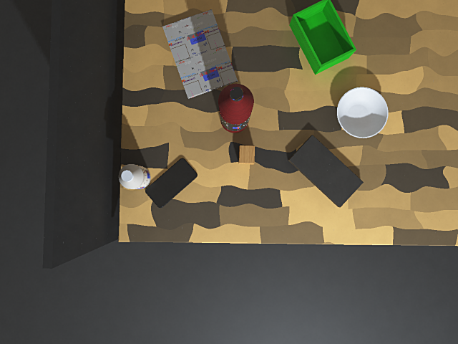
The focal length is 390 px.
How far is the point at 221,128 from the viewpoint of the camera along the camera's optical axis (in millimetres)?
1177

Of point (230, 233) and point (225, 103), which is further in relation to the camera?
point (230, 233)

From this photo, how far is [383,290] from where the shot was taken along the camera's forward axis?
1.76 m

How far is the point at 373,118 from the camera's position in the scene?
3.841 feet

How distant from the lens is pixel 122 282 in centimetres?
176.0

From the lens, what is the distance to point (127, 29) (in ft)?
3.91

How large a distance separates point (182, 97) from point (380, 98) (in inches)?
23.41

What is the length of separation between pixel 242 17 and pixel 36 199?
125.3 cm

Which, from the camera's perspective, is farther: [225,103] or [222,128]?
[222,128]

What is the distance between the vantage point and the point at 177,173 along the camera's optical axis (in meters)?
1.16

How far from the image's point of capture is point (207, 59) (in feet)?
3.85

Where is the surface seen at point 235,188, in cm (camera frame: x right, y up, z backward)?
(2.1, -4.9, -116.9)

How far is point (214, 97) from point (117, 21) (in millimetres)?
420

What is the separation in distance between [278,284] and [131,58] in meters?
1.16

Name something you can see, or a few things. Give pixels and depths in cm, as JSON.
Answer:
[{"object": "bottle", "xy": [235, 107], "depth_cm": 90.8}, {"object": "book", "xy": [200, 54], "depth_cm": 117.5}]

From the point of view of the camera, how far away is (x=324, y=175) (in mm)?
1144

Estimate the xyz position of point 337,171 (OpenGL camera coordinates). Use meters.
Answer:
(0.322, 0.001, -1.145)
